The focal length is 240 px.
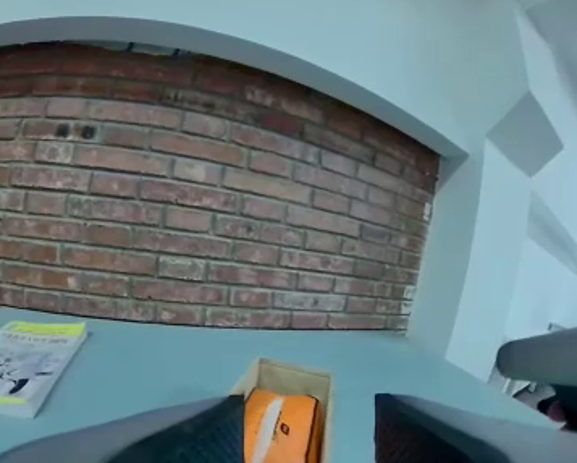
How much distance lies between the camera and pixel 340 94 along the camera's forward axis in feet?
2.044

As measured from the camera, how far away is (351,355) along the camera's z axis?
54.5cm

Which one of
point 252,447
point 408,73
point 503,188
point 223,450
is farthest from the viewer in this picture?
point 503,188

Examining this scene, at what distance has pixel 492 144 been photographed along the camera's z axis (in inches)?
26.35

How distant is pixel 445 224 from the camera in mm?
762

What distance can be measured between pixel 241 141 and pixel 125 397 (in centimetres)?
58.5

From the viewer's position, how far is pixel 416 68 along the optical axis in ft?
2.057

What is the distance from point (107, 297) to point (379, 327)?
0.820 meters

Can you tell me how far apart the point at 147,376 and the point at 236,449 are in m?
0.377

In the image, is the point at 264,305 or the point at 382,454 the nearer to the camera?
the point at 382,454

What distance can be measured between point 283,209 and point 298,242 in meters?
0.096

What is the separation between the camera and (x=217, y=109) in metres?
0.600

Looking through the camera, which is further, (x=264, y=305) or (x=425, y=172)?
(x=425, y=172)

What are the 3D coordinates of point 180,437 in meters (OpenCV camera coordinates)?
(-0.031, 0.053, 0.049)

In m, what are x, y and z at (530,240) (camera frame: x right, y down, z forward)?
(1.554, -0.016, 1.151)

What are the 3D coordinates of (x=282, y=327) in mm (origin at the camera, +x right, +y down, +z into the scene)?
(-22, 271, 656)

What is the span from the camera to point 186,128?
0.579 meters

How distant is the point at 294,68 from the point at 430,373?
815mm

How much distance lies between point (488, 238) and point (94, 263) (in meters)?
1.145

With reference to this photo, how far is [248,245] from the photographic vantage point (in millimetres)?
628

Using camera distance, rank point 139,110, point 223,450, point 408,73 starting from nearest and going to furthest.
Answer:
point 223,450
point 139,110
point 408,73

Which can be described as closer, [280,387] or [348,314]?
[280,387]

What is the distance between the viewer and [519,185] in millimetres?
733
